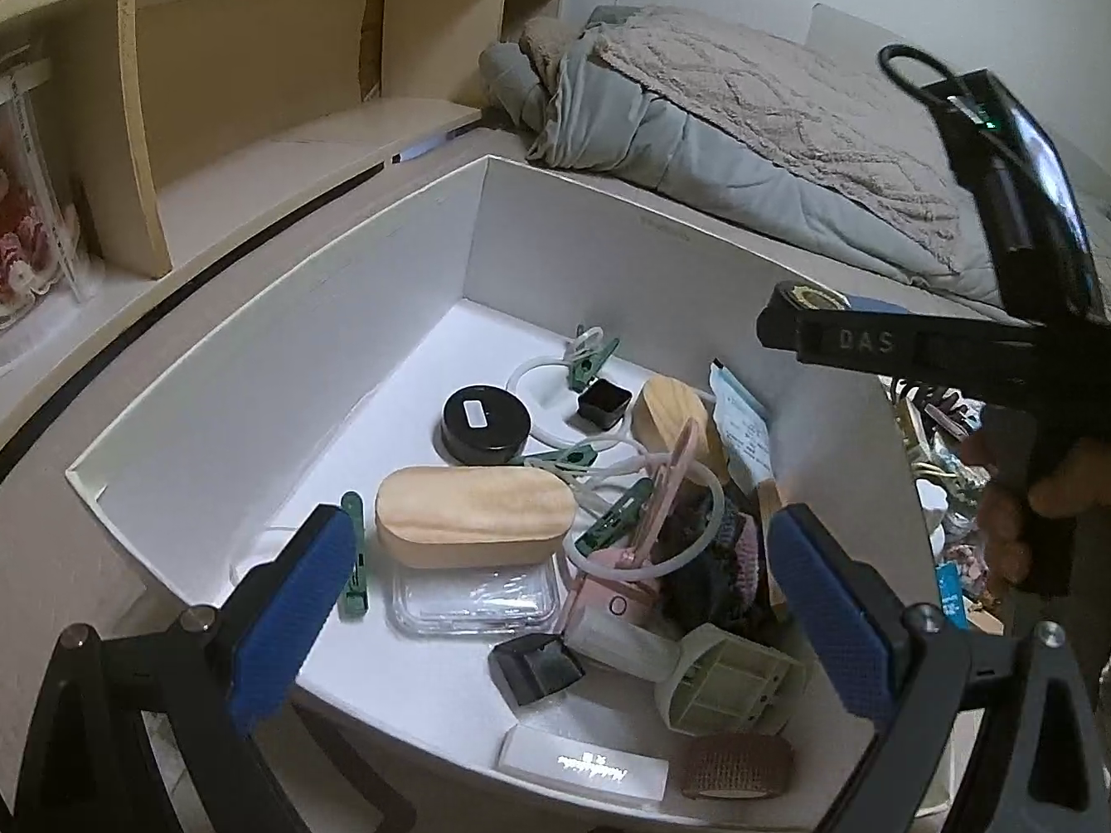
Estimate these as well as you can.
the white box near (320,388) to the oval wooden block near (504,515) dist (centimeters)	10.6
lens-to-oval wooden block near (504,515) distance (centimeters)	20.6
the oval wooden block near (504,515) physical width (centimeters)	4.3
